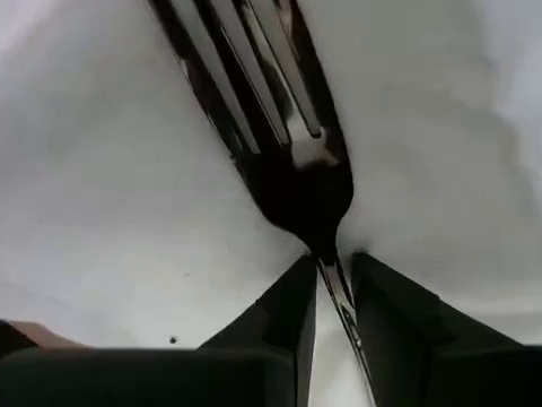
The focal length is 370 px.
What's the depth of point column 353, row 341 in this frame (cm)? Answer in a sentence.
Relative to the camera, point column 353, row 341 sits at a depth of 12.6 centimetres.
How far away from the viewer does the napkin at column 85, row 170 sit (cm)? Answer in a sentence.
From where the picture was taken, the napkin at column 85, row 170 is about 10.4 centimetres away.
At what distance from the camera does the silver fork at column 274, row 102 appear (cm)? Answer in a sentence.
From the viewpoint of this photo, the silver fork at column 274, row 102 is 8.9 centimetres away.
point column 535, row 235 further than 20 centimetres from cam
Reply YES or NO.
NO
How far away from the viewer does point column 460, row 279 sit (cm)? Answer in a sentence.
Relative to the camera, point column 460, row 279 sits at a depth of 11.1 centimetres.
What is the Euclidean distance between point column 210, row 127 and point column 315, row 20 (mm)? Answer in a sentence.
From point column 210, row 127 to point column 315, row 20 it is 36 millimetres.
